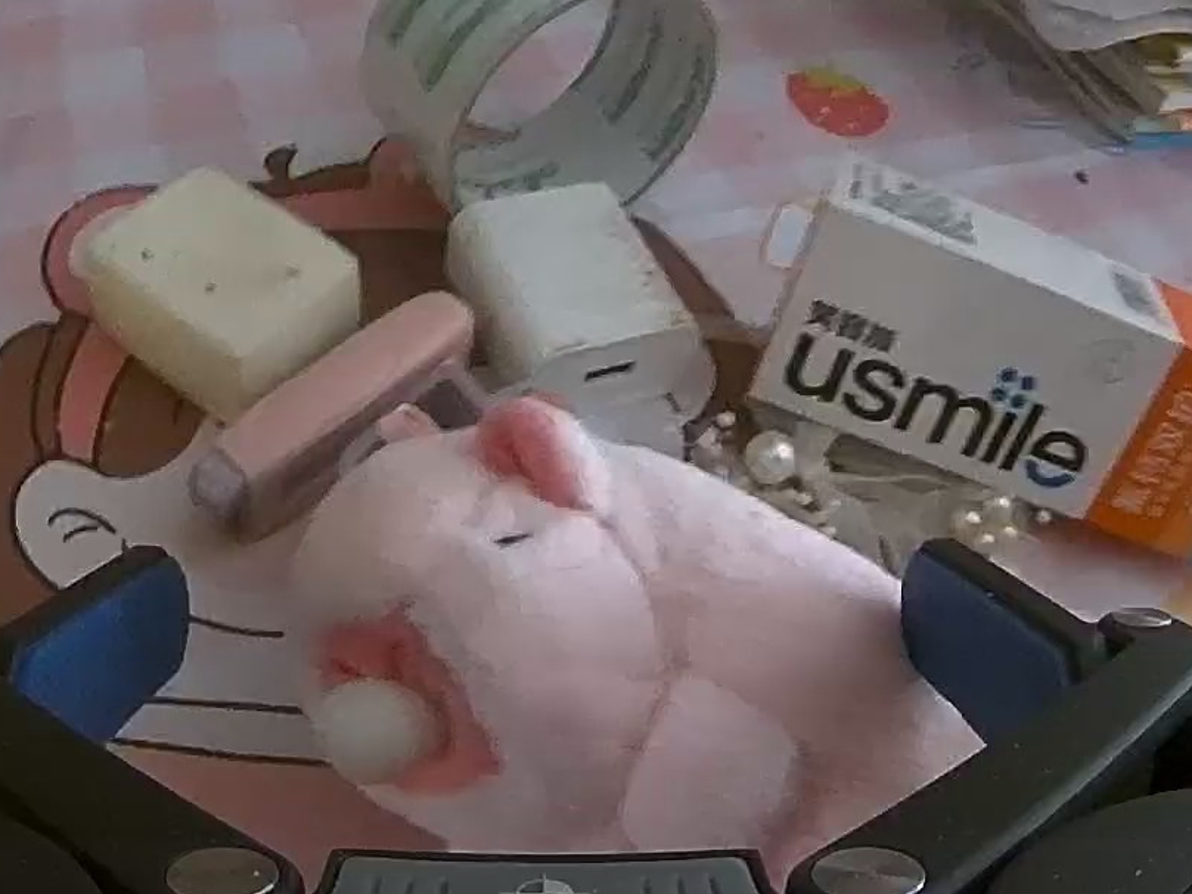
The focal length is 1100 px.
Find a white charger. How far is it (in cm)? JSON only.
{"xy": [581, 301], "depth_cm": 24.9}
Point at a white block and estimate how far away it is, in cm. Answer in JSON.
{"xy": [220, 285], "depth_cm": 23.1}
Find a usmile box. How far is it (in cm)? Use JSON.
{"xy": [1033, 391], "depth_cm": 23.2}
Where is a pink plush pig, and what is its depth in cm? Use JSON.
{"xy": [636, 640], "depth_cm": 13.3}
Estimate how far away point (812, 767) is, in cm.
12.8
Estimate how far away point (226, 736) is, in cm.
19.0
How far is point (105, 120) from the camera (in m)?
0.306
